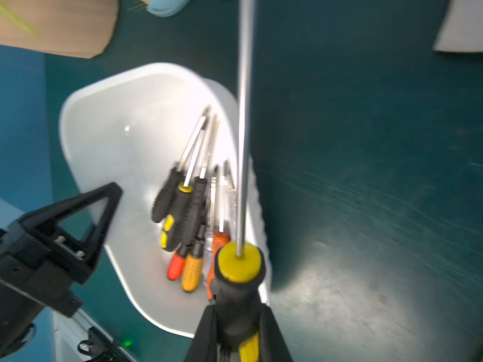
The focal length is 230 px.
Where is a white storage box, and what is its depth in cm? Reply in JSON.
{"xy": [128, 120], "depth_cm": 22.5}
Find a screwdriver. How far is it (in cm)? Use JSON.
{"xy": [164, 198], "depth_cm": 23.6}
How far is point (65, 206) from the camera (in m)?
0.191
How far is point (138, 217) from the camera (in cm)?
26.4
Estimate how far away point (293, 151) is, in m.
0.226
